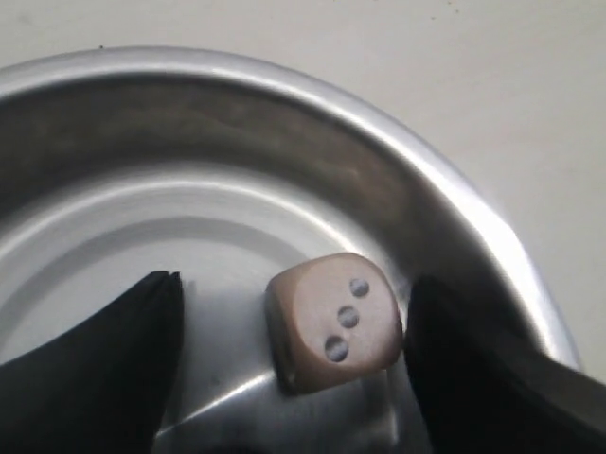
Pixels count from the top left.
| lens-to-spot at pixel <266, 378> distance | 13 centimetres. |
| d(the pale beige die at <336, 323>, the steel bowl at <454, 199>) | 4 centimetres. |
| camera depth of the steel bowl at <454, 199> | 12 centimetres. |
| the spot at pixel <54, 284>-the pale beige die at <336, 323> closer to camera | The pale beige die at <336, 323>. |
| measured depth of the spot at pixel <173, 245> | 15 centimetres. |
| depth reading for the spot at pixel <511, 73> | 19 centimetres. |
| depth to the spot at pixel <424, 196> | 12 centimetres. |
